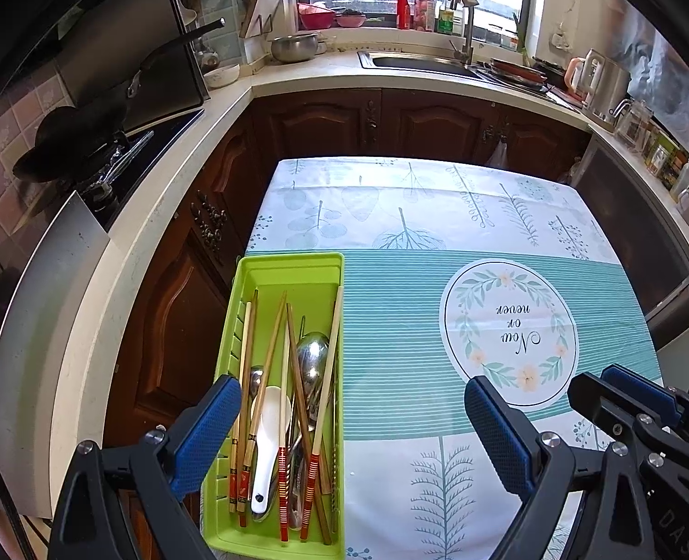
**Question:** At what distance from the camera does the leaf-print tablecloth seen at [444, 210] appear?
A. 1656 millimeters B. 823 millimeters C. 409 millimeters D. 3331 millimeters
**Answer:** C

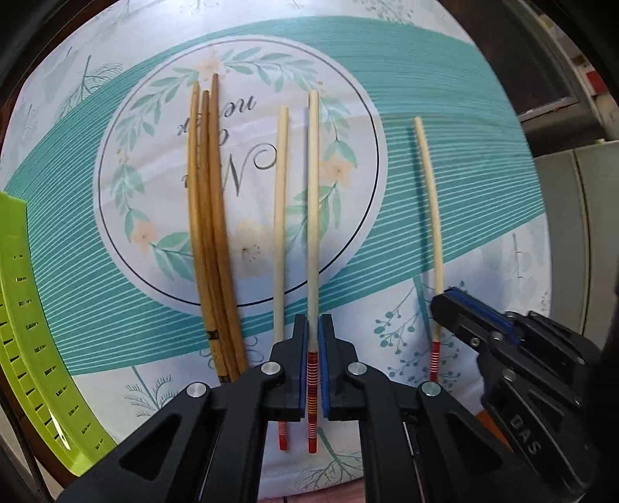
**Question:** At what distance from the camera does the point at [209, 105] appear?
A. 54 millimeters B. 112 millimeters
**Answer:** B

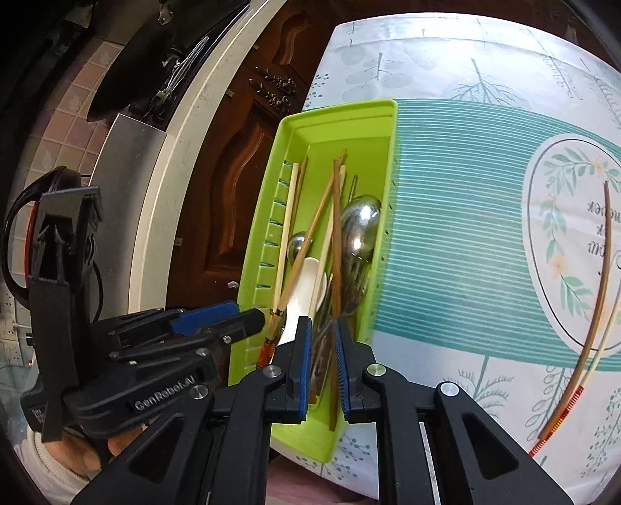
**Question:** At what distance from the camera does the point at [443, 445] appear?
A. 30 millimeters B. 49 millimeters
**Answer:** B

